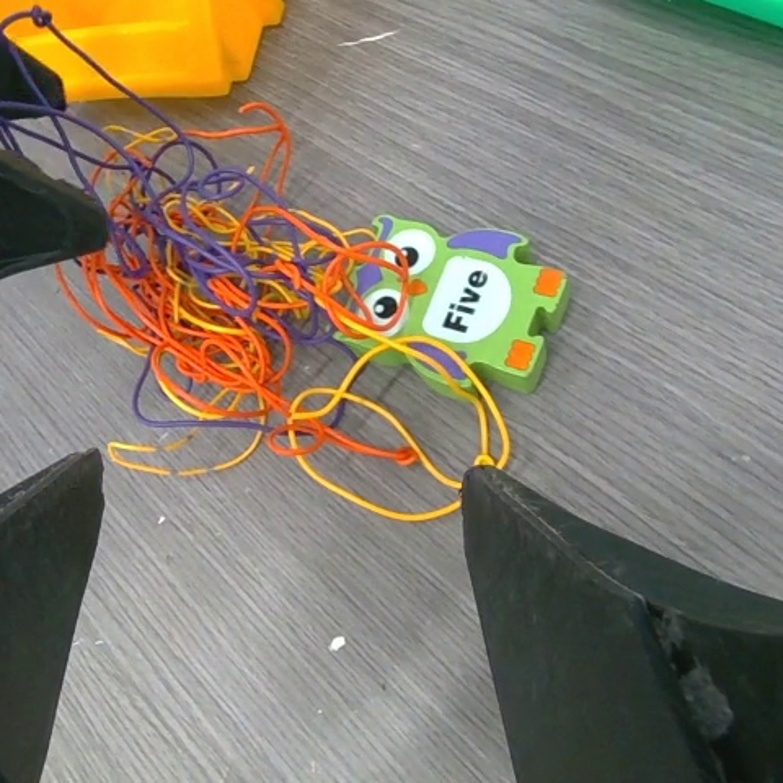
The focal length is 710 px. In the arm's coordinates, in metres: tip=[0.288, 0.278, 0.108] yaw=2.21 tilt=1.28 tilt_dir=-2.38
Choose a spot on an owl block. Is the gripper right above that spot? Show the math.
Owl block: pixel (483, 302)
Spot straight below the gripper: (387, 542)
Offset right in the image ≈ 0.040 m
Offset up in the image ≈ 0.070 m
Image right, in the arm's axes = (cos(yaw), sin(yaw)) = (cos(2.21), sin(2.21)) = (-0.597, 0.803)
Image up, in the arm's axes = (-sin(yaw), cos(yaw)) = (-0.803, -0.597)
Move = offset right · image right + offset up · image up = 0.040 · (-0.597, 0.803) + 0.070 · (-0.803, -0.597) = (-0.080, -0.010) m
New position = tip + move = (0.288, 0.278) + (-0.080, -0.010) = (0.208, 0.268) m
Length of the move = √((-0.080)² + (-0.010)²) = 0.081 m
Lined up (within 0.02 m)? 0.081 ≥ 0.02, so no
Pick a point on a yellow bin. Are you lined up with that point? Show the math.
Yellow bin: pixel (175, 48)
Spot straight below the gripper: (387, 542)
Offset right in the image ≈ -0.066 m
Offset up in the image ≈ 0.191 m
Image right, in the arm's axes = (cos(yaw), sin(yaw)) = (cos(2.21), sin(2.21)) = (-0.597, 0.803)
Image up, in the arm's axes = (-sin(yaw), cos(yaw)) = (-0.803, -0.597)
Move = offset right · image right + offset up · image up = -0.066 · (-0.597, 0.803) + 0.191 · (-0.803, -0.597) = (-0.114, -0.167) m
New position = tip + move = (0.288, 0.278) + (-0.114, -0.167) = (0.174, 0.111) m
Length of the move = √((-0.114)² + (-0.167)²) = 0.202 m
Lined up (within 0.02 m)? 0.202 ≥ 0.02, so no
